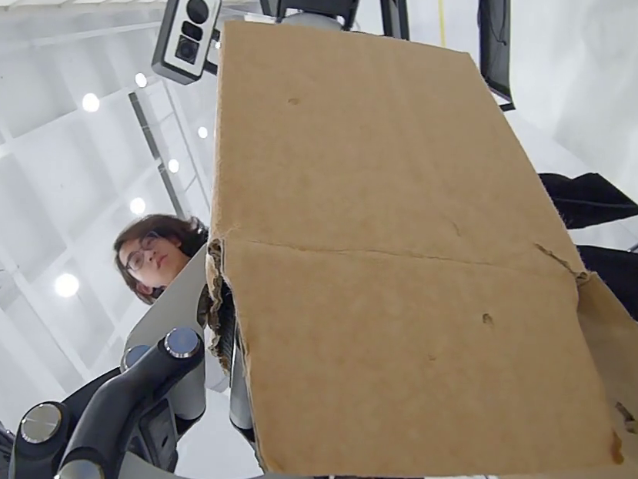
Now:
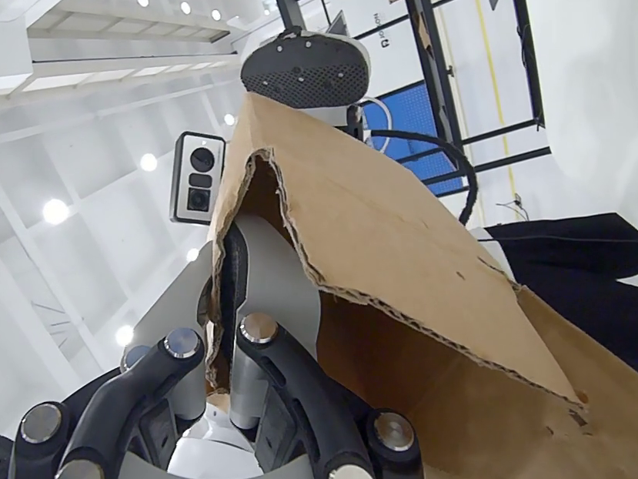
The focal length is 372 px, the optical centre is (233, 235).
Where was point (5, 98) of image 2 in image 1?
out of view
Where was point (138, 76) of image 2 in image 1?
[80, 3]
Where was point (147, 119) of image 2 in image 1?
[89, 54]
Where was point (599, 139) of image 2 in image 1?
[573, 77]
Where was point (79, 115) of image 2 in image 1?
[11, 43]
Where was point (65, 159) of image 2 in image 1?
out of view
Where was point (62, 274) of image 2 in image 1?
out of view
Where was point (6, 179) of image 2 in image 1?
out of view
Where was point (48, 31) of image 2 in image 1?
out of view
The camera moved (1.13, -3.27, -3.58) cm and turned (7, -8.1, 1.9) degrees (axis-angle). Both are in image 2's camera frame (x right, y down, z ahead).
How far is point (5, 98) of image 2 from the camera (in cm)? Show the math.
Same point in image 1: out of view, so can't triangulate
Depth by eye ≈ 317.0 cm
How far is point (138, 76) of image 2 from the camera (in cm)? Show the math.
Same point in image 1: (80, 3)
Lens distortion: small
Corrected for the turn = (80, 3) rotated by (-7, 8.1, -1.9) degrees = (140, 74)
Disparity in x = 140 - 138 = 2 px, too small to triangulate
Depth by eye ≈ 454.3 cm
